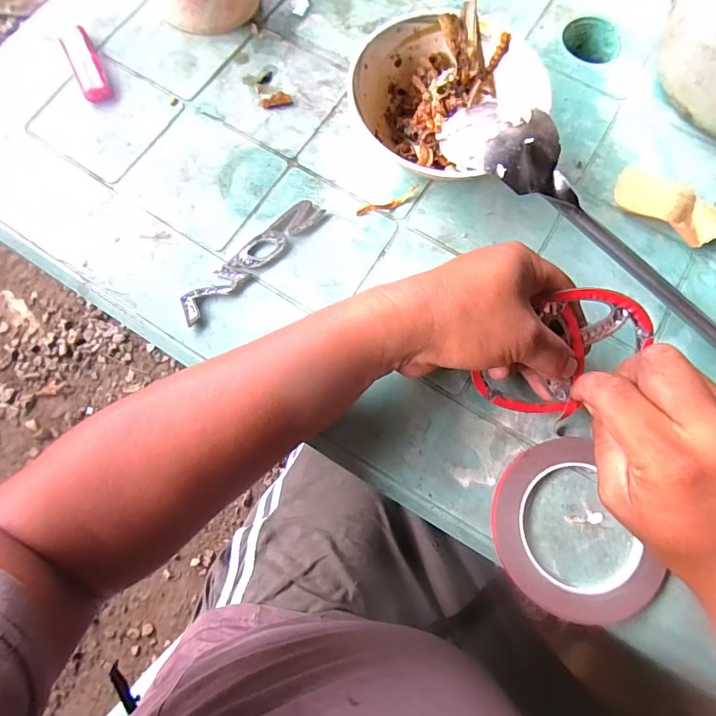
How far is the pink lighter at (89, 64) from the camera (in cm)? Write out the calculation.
Edges: (69, 29), (103, 102)
True size ~ 7.1 cm
Size in pixels = sqrt((103 - 69)**2 + (102 - 29)**2) = 81 px
Focal length ~ 440 px
Distance = focal length * true size / size in pixels = 440 * 7.1 / 81 = 38.6 cm
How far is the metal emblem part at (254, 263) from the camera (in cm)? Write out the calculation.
Edges: (185, 317), (318, 207)
True size ~ 13.5 cm
Size in pixels = sqrt((318 - 185)**2 + (317 - 207)**2) = 173 px
Distance = focal length * true size / size in pixels = 440 * 13.5 / 173 = 34.3 cm
